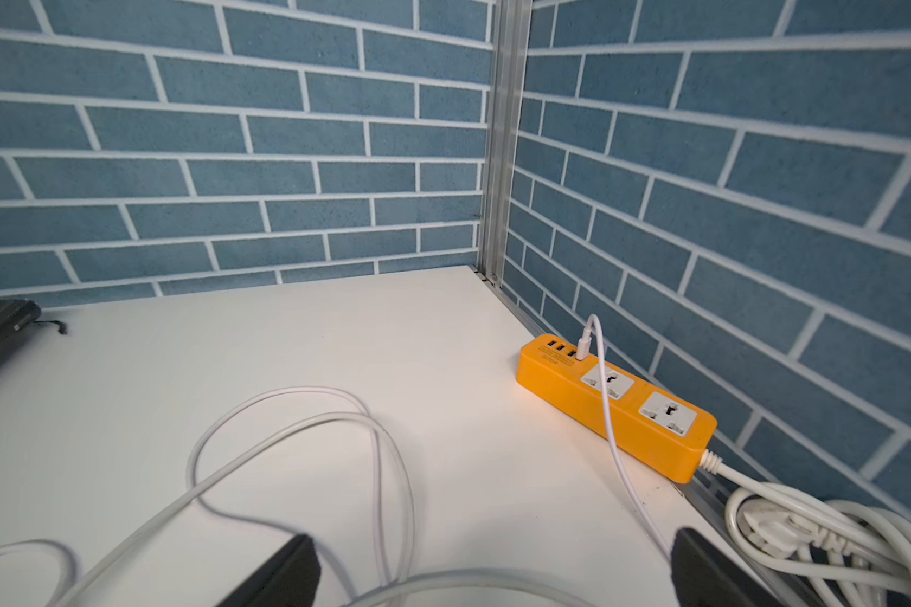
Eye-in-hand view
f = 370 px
Input: distance from fingertips to the orange power strip? (Unit: centimeters) A rough figure will do.
Output: 21
